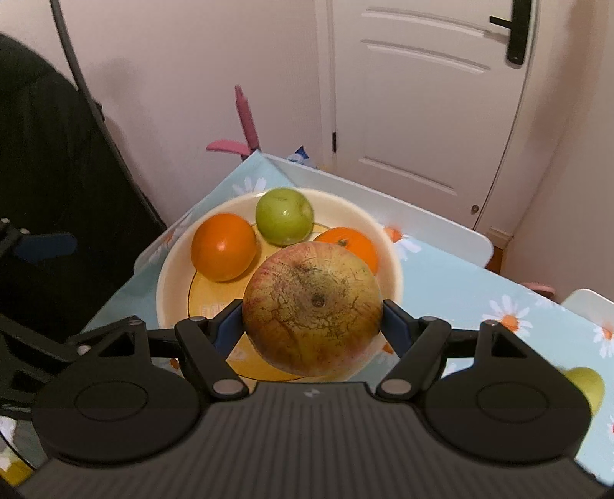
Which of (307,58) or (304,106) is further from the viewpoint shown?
(304,106)

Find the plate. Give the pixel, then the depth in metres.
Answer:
(169, 284), 0.222 metres

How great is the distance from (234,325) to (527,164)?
117.0cm

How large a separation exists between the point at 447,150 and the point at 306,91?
0.63 metres

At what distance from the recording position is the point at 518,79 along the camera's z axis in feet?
2.17

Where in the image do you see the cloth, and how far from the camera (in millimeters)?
(461, 276), 241 millimeters

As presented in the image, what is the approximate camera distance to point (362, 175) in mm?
1405

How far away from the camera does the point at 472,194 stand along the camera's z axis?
3.583 feet

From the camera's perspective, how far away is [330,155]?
4.630 ft

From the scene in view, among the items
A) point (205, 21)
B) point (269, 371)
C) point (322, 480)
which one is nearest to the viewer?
point (322, 480)

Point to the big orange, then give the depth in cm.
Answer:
[223, 248], 22.1 cm

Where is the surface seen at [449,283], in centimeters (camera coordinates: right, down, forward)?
(12.7, 4.4, 23.8)

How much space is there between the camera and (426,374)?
6.1 centimetres

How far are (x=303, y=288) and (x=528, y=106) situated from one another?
1.07 metres

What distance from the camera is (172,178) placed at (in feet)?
2.43

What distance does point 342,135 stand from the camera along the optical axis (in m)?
1.30

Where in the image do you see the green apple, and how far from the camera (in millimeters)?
[285, 216], 242 millimeters

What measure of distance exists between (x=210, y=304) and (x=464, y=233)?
23.6cm

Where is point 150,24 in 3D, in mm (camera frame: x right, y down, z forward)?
(-375, -496, 455)

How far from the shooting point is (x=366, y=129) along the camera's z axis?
1.20 metres

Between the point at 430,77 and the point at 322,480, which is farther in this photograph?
the point at 430,77
